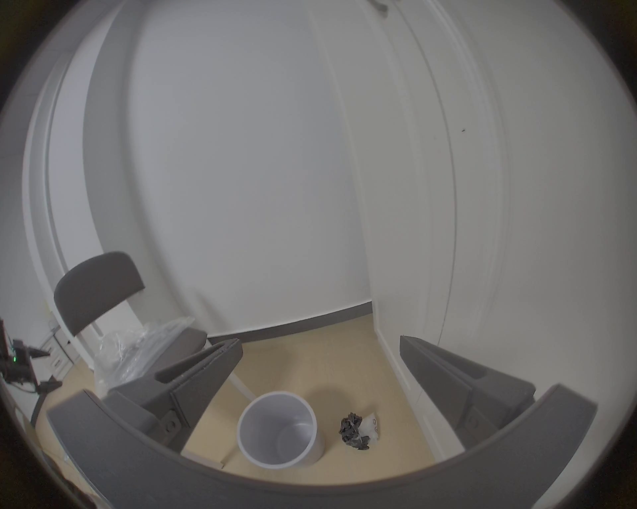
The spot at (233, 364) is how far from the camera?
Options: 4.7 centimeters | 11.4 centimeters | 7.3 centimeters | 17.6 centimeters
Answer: 7.3 centimeters
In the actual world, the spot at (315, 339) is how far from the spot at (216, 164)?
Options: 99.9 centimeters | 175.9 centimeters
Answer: 99.9 centimeters
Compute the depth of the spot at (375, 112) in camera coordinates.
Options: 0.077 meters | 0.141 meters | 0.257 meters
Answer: 0.257 meters
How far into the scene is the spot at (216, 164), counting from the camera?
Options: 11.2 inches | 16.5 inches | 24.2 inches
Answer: 24.2 inches
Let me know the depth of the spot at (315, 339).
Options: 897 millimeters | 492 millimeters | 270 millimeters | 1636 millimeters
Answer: 897 millimeters
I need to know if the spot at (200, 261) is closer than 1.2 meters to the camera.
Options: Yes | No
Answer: Yes
